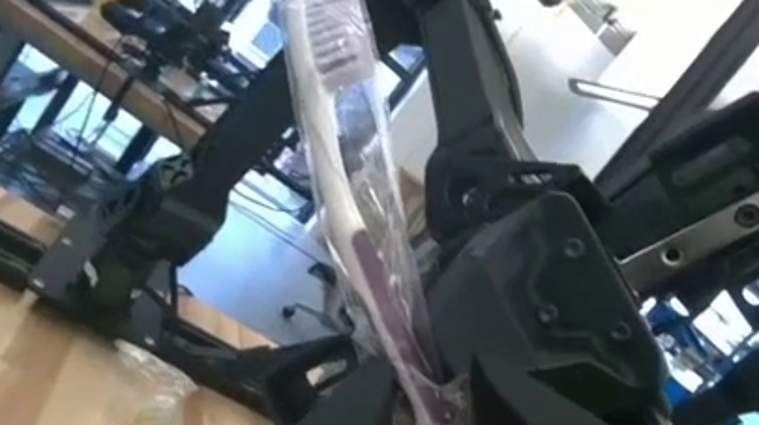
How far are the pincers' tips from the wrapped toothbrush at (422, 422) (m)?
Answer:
0.012
